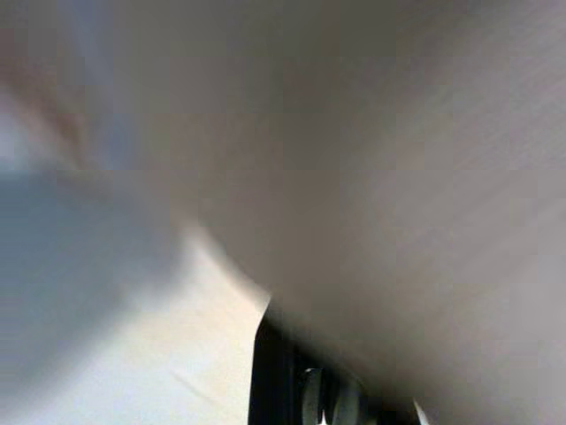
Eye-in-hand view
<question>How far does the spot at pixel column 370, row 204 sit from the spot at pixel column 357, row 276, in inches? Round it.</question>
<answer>about 1 inch</answer>
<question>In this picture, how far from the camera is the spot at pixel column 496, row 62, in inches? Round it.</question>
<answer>about 5 inches</answer>
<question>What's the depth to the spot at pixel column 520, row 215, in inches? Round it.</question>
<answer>about 5 inches</answer>
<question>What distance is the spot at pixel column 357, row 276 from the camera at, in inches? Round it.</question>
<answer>about 5 inches</answer>
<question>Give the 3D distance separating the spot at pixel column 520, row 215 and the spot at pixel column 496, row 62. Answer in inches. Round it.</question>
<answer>about 2 inches</answer>
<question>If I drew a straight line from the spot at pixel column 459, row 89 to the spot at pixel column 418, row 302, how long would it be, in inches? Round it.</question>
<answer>about 3 inches</answer>
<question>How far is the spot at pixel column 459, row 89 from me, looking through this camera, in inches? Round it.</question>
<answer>about 5 inches</answer>
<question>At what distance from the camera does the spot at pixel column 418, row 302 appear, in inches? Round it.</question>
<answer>about 4 inches</answer>
